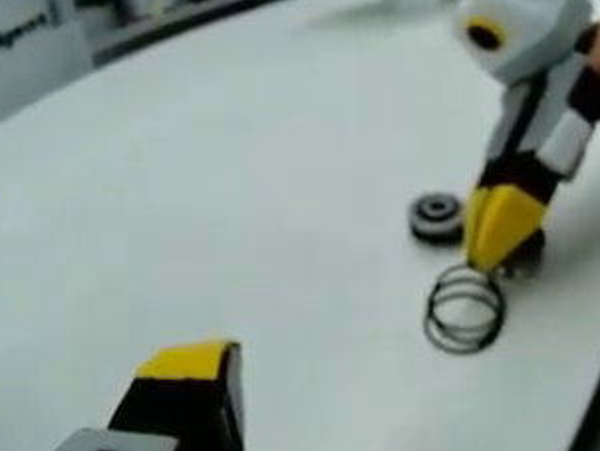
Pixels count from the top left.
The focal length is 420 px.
### Now determine: pixel (599, 153) or pixel (223, 183), which is farther from the camera?
pixel (223, 183)

### Estimate, in the real 3D scene, the distance from pixel (599, 153) to pixel (479, 332).
about 225 mm

### quick check: pixel (281, 422) or pixel (595, 217) closer to cam?
pixel (281, 422)

### Is pixel (124, 30) at a shallower depth than pixel (477, 300)?
no

### please estimate depth for pixel (479, 332)
about 214 mm

### Estimate the distance that separates pixel (595, 217) and pixel (124, 30).
about 2241 mm

